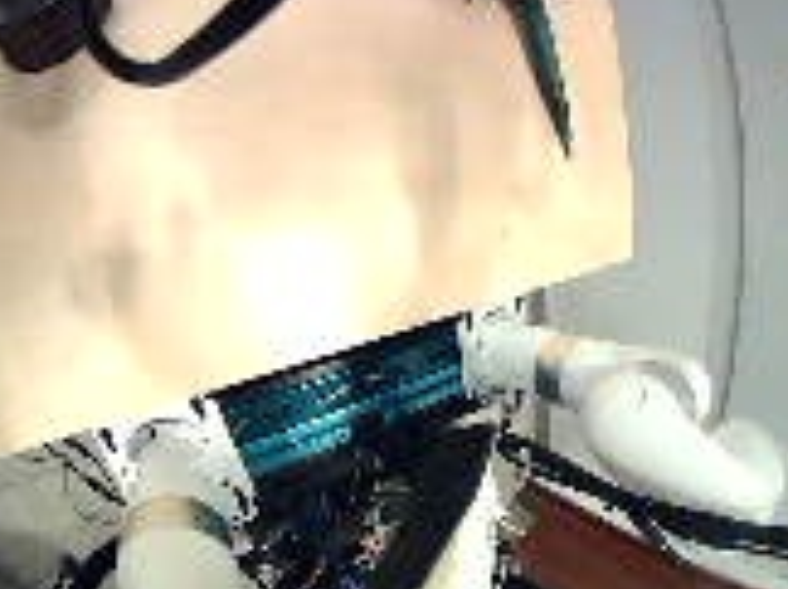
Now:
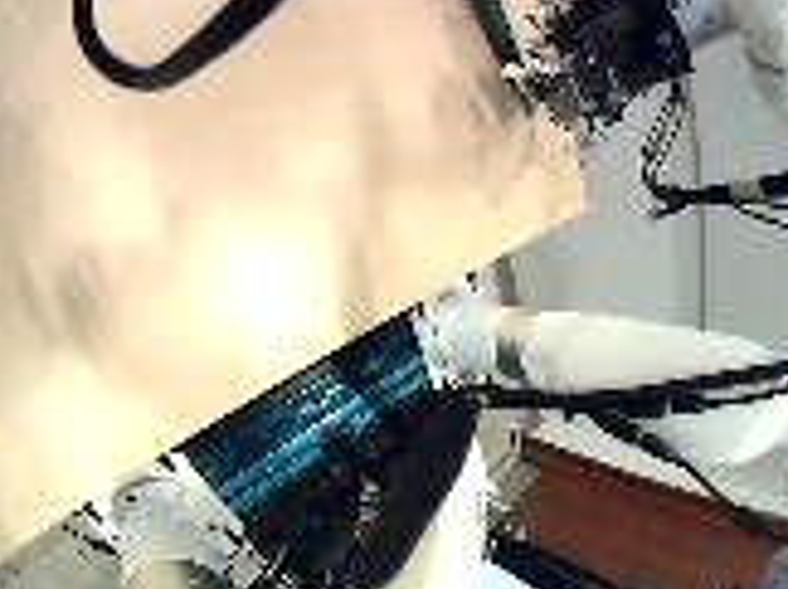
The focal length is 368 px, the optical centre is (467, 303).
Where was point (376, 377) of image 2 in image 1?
[413, 375]
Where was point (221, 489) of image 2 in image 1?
[243, 448]
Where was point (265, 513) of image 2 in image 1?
[277, 484]
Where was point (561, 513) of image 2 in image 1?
[554, 562]
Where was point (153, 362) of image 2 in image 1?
[214, 306]
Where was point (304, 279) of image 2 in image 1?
[370, 264]
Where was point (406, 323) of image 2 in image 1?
[449, 330]
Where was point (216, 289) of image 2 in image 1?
[290, 253]
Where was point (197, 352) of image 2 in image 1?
[257, 307]
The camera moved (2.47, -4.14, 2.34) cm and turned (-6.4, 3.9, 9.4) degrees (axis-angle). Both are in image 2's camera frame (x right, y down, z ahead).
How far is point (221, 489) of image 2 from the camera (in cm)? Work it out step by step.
In image 1: (243, 448)
Lens distortion: too large to triangulate
Depth by eye ≈ 34.4 cm
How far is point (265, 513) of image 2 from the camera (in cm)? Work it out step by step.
In image 1: (277, 484)
Lens distortion: too large to triangulate
Depth by eye ≈ 38.5 cm
